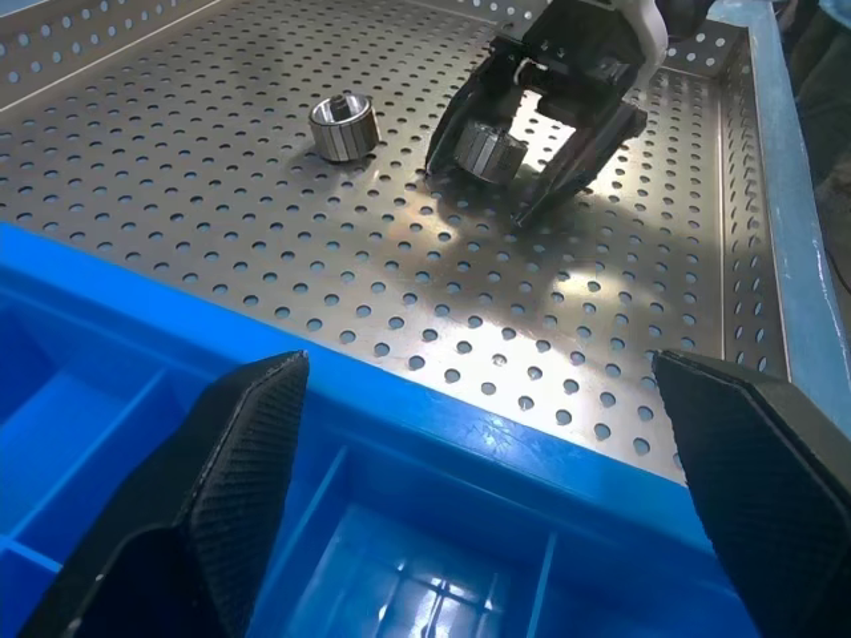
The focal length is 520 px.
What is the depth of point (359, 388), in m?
0.13
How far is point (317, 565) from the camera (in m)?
0.15
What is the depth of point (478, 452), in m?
0.12
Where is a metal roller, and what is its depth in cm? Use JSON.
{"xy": [343, 125], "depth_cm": 27.1}
